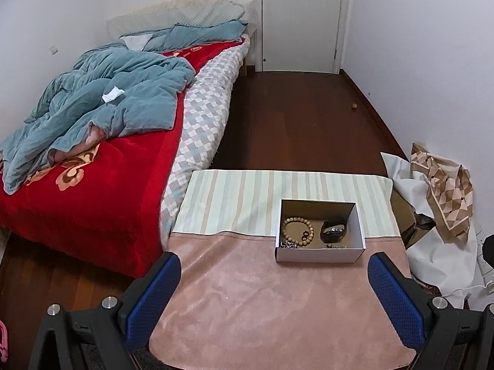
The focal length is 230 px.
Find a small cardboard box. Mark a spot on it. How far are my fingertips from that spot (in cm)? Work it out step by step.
Where the fingertips would meet: pixel (272, 246), depth ≈ 13.1 cm
Small cardboard box: pixel (318, 212), depth ≈ 53.0 cm
Ahead = object depth - fingertip depth = 53.0 - 13.1 = 39.9 cm
Right of the fingertips ≈ 10.6 cm
Down from the fingertips ≈ 2.5 cm
Straight-line distance = √(ahead² + right² + down²) = √(39.9² + 10.6² + 2.5²) = 41.4 cm
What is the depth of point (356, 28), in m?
1.691
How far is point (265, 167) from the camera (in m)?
1.306
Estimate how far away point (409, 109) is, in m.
1.190
